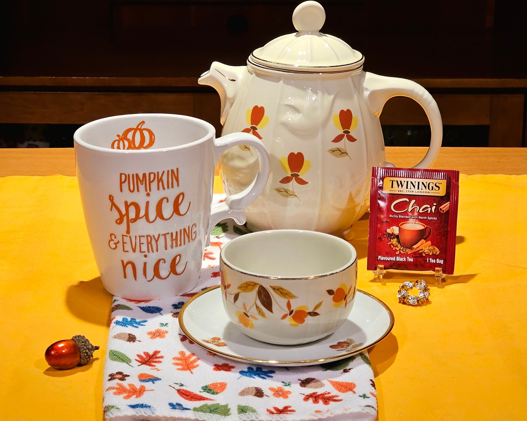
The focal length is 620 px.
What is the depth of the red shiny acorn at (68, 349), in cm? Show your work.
Opposite edges: (47, 362), (98, 346)
Physical size: about 4.0 cm
Size in the image = sqrt((98 - 47)^2 + (362 - 346)^2) = 53 px
Distance = focal length * physical size / size in the image = 620 * 4.0 / 53 = 46.8 cm
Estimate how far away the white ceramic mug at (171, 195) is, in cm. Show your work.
Opposite edges: (77, 176), (269, 176)
Physical size: about 17.3 cm
Size in the image = 269 - 77 = 192 px
Distance = focal length * physical size / size in the image = 620 * 17.3 / 192 = 55.9 cm
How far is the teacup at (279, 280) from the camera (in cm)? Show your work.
Opposite edges: (221, 287), (356, 287)
Physical size: about 10.1 cm
Size in the image = 356 - 221 = 135 px
Distance = focal length * physical size / size in the image = 620 * 10.1 / 135 = 46.4 cm
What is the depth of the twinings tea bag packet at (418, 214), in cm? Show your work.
Opposite edges: (413, 168), (413, 270)
Physical size: about 10.4 cm
Size in the image = 270 - 168 = 102 px
Distance = focal length * physical size / size in the image = 620 * 10.4 / 102 = 63.2 cm
